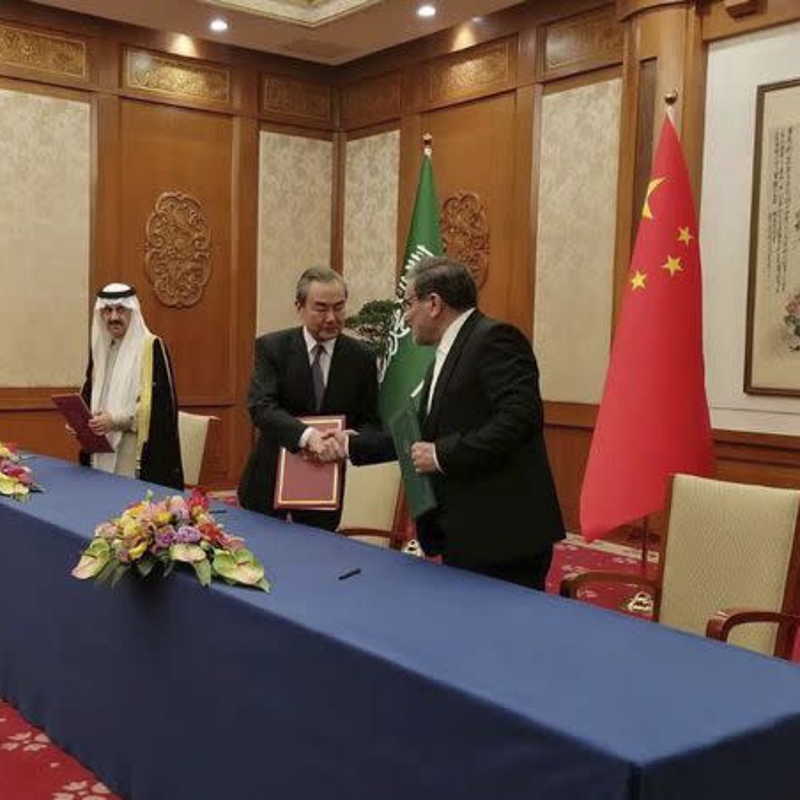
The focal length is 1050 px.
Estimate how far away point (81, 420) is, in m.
4.26
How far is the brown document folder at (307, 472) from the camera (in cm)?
336.5
